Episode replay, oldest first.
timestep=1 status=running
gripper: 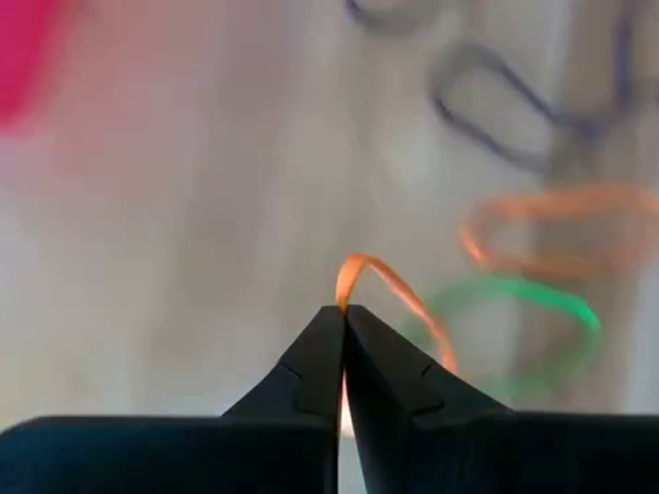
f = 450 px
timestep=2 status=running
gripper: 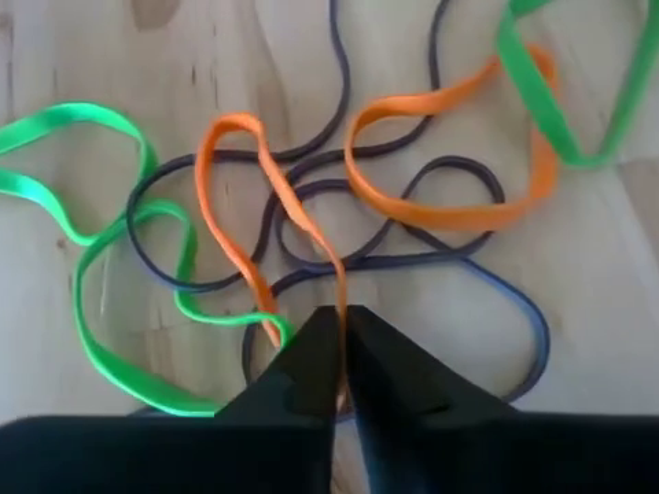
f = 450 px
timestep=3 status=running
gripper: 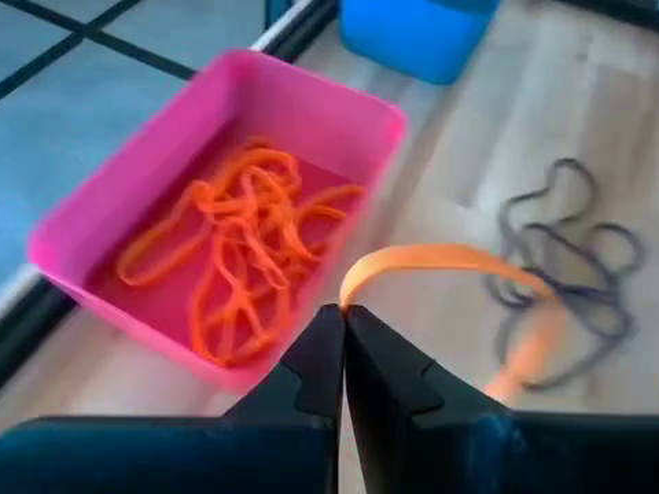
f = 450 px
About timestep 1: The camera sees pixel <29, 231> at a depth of 168 mm.
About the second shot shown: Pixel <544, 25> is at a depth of 132 mm.
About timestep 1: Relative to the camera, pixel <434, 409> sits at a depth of 60 mm.
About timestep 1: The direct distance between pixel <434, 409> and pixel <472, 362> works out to 116 mm.
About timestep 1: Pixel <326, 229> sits 172 mm from the camera.
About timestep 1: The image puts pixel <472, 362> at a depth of 167 mm.
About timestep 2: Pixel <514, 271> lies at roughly 113 mm from the camera.
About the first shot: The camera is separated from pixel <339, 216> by 172 mm.
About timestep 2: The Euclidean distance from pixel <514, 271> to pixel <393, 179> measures 38 mm.
